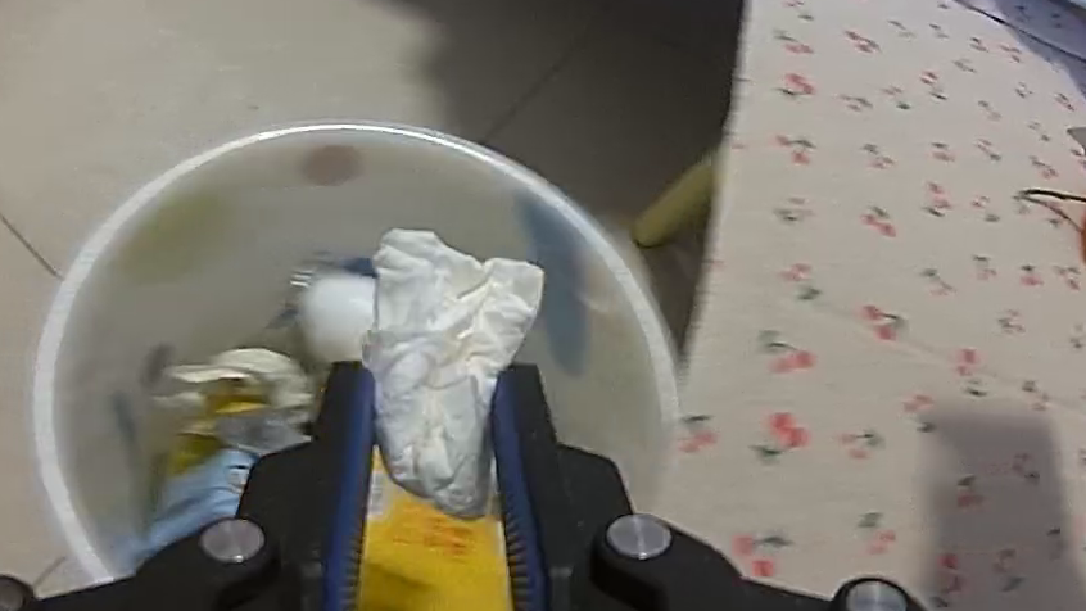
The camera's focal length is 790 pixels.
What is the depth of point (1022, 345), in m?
0.236
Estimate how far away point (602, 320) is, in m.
0.248
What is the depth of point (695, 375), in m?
0.215
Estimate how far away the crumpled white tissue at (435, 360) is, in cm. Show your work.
True span ≈ 4.0 cm
Edge pixels: (401, 488), (464, 255)
Apparent span = √((464 - 401)² + (488 - 255)²) = 241 px
Distance from the camera = focal length · true span / apparent span = 790 · 4.0 / 241 = 13.1 cm
